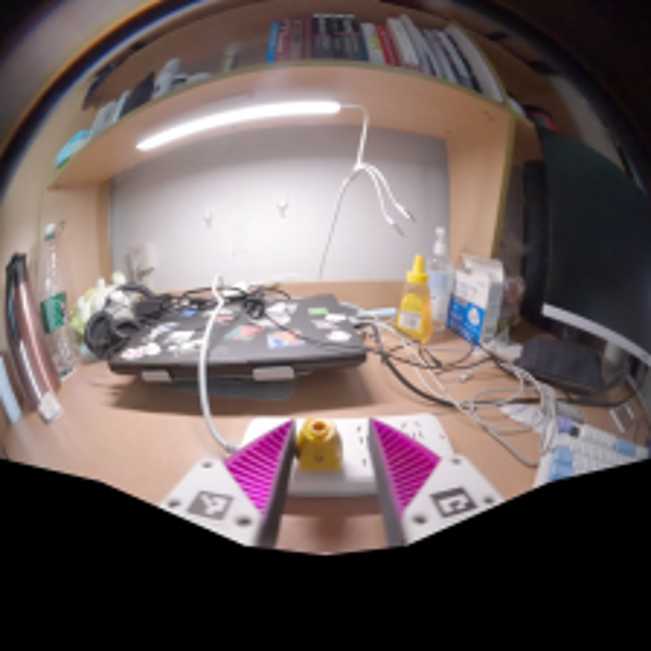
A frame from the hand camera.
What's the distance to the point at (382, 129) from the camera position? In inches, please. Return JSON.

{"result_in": 21.7}

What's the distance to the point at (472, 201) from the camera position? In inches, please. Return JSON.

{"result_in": 16.3}

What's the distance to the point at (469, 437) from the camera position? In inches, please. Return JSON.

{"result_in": 8.6}

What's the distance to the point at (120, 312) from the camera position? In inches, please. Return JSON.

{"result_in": 16.4}

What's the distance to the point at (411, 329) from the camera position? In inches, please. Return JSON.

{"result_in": 16.7}

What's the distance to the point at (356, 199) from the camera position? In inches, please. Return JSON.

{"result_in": 24.8}

